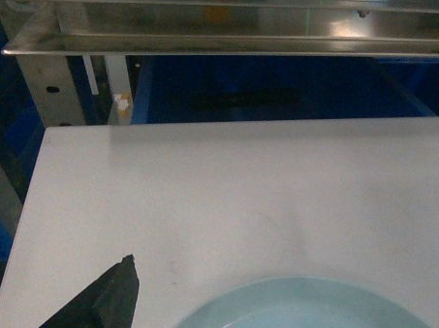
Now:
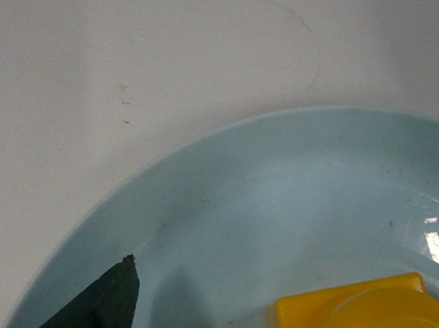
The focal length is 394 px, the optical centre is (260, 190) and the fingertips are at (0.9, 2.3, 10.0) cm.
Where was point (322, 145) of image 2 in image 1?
[289, 297]
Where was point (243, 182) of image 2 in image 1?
[243, 318]
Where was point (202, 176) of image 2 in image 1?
[220, 315]
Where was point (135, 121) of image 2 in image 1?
[179, 282]
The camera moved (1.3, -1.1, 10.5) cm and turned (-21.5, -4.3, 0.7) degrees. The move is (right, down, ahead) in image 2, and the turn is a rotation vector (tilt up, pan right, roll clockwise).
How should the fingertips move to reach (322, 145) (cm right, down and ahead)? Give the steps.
In image 1: (289, 297)
Lens distortion: small
Without the rotation = (289, 297) rotated by (21.5, 4.3, -0.7) degrees = (318, 146)
Disparity in x = 318 - 322 = -4 px, too small to triangulate
Depth ≈ 12.1 cm
Right of the camera = (x - centre x) * depth / focal length = (322 - 260) * 12.1 / 394 = 1.9 cm
Down from the camera = (y - centre y) * depth / focal length = (145 - 190) * 12.1 / 394 = -1.4 cm
From the fingertips = (right, down, depth) - fingertips = (1.9, -1.4, 12.1) - (0.9, 2.3, 10.0) = (1.0, -3.7, 2.1) cm
If I closed now, would that point be between the fingertips? no
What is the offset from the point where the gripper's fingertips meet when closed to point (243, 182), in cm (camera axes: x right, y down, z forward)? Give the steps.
In image 1: (243, 318)
Lens distortion: small
Without the rotation = (243, 318) rotated by (21.5, 4.3, -0.7) degrees = (274, 166)
Disparity in x = 274 - 243 = 31 px
Pixels from centre = 274 - 260 = 14 px
Depth = (focal length * move right - pixels from centre * move ahead) / disparity = (394 * 1.3 - 14 * 10.5) / 31 = (512.2 - 147) / 31 = 365.2 / 31 = 11.8 cm
Right of the camera = (x - centre x) * depth / focal length = (243 - 260) * 11.8 / 394 = -0.5 cm
Down from the camera = (y - centre y) * depth / focal length = (182 - 190) * 11.8 / 394 = -0.2 cm
From the fingertips = (right, down, depth) - fingertips = (-0.5, -0.2, 11.8) - (0.9, 2.3, 10.0) = (-1.4, -2.5, 1.8) cm
If I closed now, would that point be between the fingertips? no
